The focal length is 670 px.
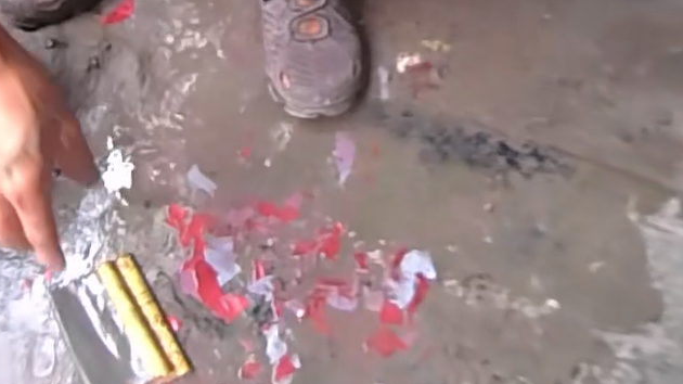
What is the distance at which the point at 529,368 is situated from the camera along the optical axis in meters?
0.723

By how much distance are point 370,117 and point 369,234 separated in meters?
0.134

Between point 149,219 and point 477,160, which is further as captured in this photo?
point 477,160

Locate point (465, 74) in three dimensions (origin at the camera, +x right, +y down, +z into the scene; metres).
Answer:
(0.143, -0.142, 0.819)

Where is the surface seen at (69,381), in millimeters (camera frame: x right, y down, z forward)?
(-275, 192, 660)

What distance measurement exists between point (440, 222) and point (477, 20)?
0.883 ft

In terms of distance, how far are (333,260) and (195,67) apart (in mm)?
274

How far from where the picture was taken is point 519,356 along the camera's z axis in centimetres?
72.5

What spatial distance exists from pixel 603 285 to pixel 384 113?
11.36 inches

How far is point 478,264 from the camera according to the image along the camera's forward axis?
0.745 meters

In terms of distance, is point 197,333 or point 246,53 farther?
point 246,53

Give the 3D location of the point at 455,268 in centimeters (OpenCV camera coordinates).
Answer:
(11.4, 7.7, 74.2)

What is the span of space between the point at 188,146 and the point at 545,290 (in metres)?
0.405

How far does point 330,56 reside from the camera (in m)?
0.745

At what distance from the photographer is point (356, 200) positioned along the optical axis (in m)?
0.751

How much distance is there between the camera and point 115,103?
729 mm

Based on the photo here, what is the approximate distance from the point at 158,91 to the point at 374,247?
30.0cm

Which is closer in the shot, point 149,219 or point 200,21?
point 149,219

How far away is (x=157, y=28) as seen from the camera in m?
0.767

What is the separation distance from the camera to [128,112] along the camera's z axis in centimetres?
73.1

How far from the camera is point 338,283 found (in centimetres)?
72.3
